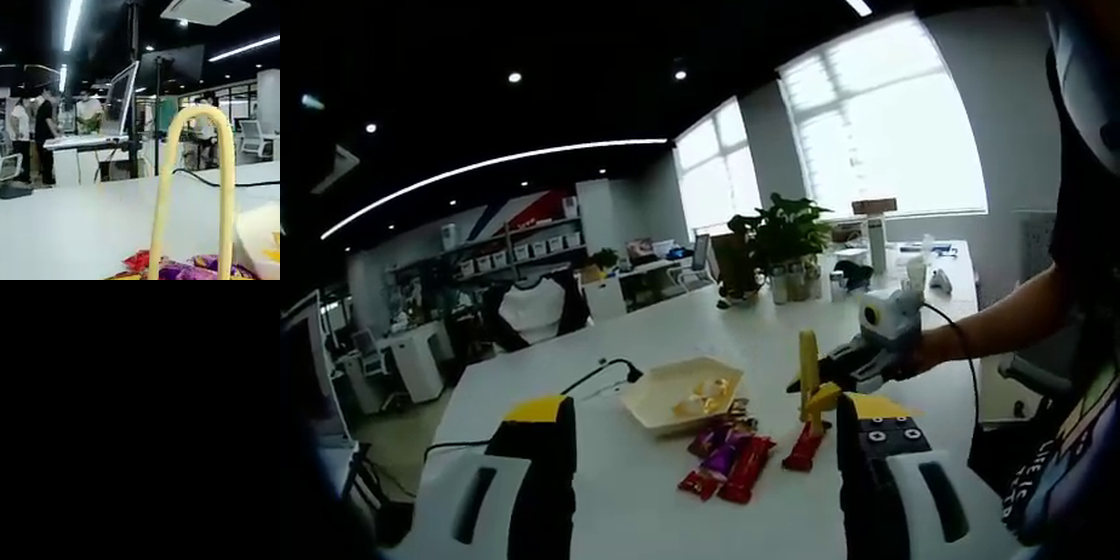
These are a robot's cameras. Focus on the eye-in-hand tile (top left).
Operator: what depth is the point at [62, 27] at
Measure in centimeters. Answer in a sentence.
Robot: The point at [62, 27] lies at roughly 392.5 centimeters from the camera.
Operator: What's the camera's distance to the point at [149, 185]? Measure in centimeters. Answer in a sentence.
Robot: The range from the camera to the point at [149, 185] is 65.0 centimeters.
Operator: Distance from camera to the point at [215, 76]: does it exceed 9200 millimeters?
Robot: No
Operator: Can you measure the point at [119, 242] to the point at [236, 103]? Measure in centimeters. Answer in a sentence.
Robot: Measured in 3D, the distance from the point at [119, 242] to the point at [236, 103] is 578.9 centimeters.
